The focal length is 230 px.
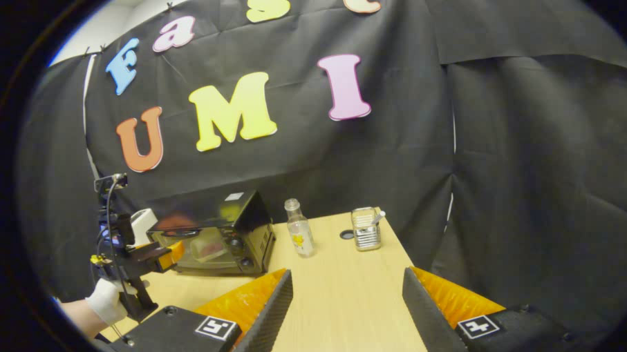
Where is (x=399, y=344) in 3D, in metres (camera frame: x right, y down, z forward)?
(0.139, 0.338, 0.261)

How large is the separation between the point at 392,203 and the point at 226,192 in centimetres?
70.5

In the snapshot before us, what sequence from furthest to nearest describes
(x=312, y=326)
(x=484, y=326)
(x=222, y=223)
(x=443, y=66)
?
1. (x=443, y=66)
2. (x=222, y=223)
3. (x=312, y=326)
4. (x=484, y=326)

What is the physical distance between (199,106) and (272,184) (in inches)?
19.22

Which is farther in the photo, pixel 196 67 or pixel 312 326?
pixel 196 67

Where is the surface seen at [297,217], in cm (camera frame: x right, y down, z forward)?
(-4.4, 12.3, 58.1)

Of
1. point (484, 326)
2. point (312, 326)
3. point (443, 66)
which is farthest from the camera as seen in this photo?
point (443, 66)

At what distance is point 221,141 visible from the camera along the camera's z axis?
840 mm

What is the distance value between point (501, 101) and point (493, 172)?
0.290 meters

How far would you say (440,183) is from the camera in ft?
2.841

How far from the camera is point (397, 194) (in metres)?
0.885

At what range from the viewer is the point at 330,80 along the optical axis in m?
0.777

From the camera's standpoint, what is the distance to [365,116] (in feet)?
2.646

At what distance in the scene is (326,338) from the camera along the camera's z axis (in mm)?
315

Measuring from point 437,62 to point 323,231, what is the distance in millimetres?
898

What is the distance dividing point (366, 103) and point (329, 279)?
27.51 inches

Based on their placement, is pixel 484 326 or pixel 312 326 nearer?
pixel 484 326

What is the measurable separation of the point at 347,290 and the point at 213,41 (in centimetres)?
114.5

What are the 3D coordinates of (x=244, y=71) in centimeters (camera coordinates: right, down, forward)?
(-29.2, -47.8, 77.6)

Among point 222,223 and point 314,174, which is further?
point 314,174

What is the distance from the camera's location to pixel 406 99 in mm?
776

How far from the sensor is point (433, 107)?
2.506ft

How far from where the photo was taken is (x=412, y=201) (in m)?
0.893
